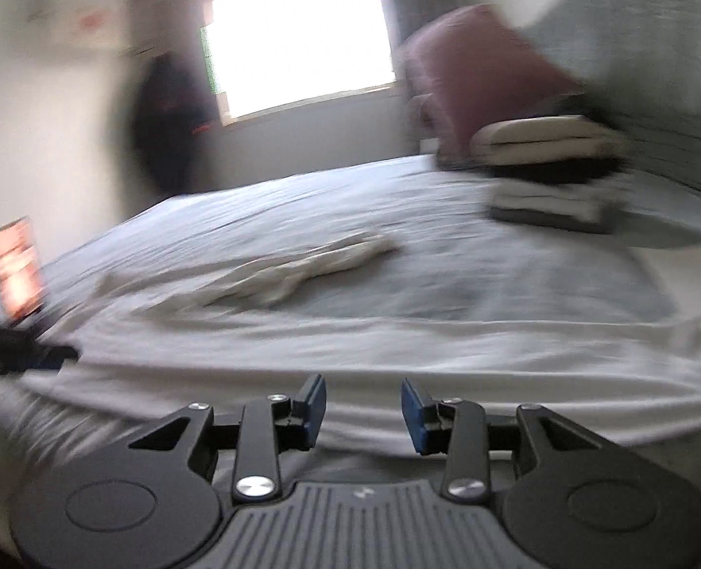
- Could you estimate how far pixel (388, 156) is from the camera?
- Approx. 2.51m.
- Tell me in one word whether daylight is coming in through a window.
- Yes
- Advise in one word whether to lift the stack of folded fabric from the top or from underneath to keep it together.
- Underneath
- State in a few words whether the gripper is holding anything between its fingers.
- No, it's empty.
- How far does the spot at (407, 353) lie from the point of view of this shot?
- Approx. 0.22m.
